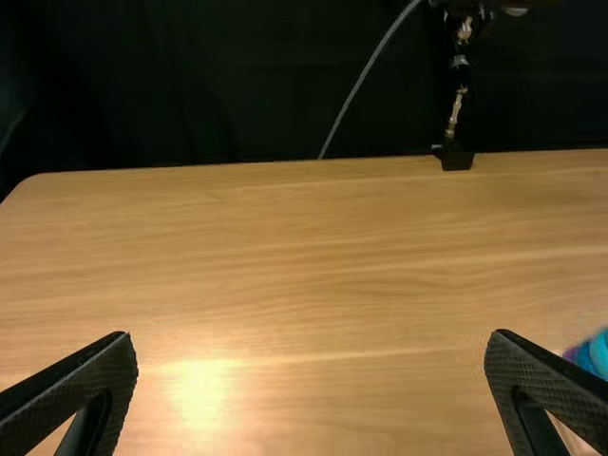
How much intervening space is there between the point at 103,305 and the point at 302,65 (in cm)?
50.1

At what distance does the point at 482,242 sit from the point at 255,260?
0.286 meters

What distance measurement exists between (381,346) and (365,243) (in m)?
0.144

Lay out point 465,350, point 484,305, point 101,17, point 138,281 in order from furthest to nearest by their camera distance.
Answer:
point 101,17 > point 138,281 > point 484,305 > point 465,350

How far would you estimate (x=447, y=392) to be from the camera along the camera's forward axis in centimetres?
32.8

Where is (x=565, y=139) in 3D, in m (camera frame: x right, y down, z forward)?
(0.523, -0.176, 0.744)

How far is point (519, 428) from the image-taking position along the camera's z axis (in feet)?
0.228

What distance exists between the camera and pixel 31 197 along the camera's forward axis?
550 millimetres

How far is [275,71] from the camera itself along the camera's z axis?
2.187 feet

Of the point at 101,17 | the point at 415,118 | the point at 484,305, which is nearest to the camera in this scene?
the point at 484,305

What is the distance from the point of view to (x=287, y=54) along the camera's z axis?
64.8 centimetres

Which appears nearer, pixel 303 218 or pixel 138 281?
pixel 138 281

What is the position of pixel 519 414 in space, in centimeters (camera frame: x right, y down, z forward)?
(4.0, 3.5, 6.9)

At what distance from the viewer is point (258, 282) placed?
0.425 metres

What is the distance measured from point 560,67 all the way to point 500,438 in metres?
0.652

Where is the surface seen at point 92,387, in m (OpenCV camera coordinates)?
(-0.039, 0.029, 0.067)

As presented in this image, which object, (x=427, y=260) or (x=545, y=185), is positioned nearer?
(x=427, y=260)

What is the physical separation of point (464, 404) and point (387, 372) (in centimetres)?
6.9

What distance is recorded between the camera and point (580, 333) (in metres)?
0.370

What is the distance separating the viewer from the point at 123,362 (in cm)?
7.7

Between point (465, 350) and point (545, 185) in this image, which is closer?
point (465, 350)

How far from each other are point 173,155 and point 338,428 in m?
0.638

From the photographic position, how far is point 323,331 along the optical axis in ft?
1.237
